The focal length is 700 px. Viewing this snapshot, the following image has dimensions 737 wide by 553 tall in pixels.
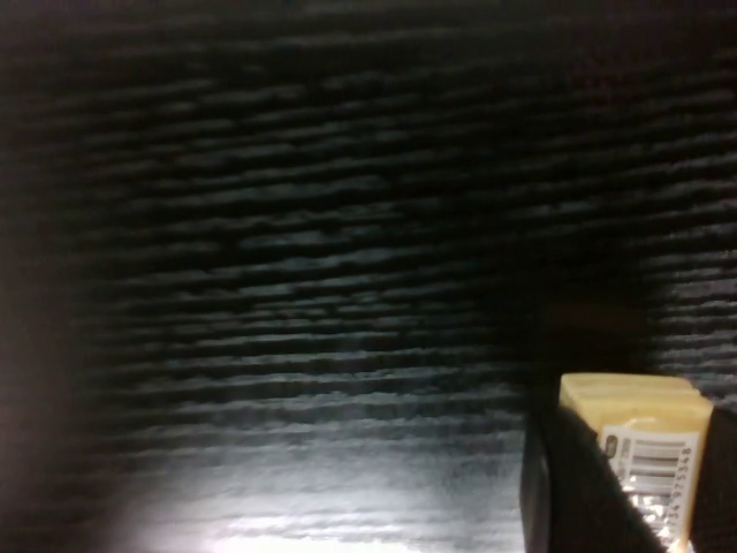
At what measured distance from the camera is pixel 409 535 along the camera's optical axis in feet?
0.528

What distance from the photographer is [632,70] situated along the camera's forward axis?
129mm

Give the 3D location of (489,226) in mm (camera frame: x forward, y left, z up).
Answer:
(140, -25, 13)

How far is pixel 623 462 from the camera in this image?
0.371 feet

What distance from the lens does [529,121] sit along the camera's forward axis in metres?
0.133

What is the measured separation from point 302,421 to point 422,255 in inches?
1.84

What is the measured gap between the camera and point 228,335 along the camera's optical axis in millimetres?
154

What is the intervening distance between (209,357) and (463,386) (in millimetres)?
56

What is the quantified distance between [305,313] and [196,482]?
0.165 feet

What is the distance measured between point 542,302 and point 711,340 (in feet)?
0.110

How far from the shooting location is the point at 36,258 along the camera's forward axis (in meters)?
0.154

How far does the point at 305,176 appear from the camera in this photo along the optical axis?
141 millimetres

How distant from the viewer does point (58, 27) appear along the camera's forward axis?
0.457 ft

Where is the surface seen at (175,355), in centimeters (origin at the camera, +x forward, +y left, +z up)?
(15.7, 4.2, -1.4)

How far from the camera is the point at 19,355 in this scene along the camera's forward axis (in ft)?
0.529

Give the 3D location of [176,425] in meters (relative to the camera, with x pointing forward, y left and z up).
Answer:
(0.162, 0.043, -0.031)

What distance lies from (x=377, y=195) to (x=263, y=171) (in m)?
0.024

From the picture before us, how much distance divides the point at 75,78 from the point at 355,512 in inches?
4.36
